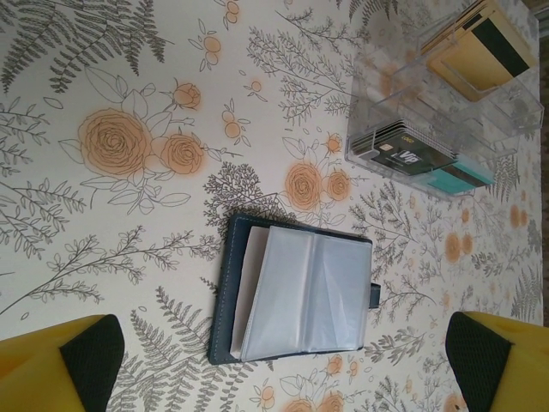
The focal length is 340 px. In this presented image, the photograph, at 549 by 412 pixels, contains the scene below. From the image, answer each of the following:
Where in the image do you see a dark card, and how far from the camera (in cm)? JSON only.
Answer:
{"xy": [403, 154], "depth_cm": 31.1}

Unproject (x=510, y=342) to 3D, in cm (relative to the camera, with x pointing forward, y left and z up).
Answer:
(7.0, -5.0, -2.9)

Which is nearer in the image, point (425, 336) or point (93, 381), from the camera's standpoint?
point (93, 381)

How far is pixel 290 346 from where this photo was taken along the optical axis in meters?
0.256

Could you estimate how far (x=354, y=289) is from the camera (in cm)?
29.6

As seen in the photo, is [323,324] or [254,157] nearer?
[254,157]

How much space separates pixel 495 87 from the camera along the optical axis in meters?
0.303

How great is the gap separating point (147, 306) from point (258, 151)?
13.3cm

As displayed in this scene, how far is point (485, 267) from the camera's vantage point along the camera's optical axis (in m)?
0.483

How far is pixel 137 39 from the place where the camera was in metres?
0.206

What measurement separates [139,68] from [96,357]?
17.9cm

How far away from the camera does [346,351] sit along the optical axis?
296mm

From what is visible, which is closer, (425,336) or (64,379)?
(64,379)

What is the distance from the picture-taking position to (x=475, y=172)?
13.87 inches

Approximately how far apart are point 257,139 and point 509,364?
8.48 inches

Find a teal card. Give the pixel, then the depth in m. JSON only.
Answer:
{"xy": [463, 178], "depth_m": 0.363}

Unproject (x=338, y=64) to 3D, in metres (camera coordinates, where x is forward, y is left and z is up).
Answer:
(0.312, -0.057, 0.133)

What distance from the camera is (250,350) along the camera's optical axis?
233 millimetres

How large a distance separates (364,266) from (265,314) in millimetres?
111
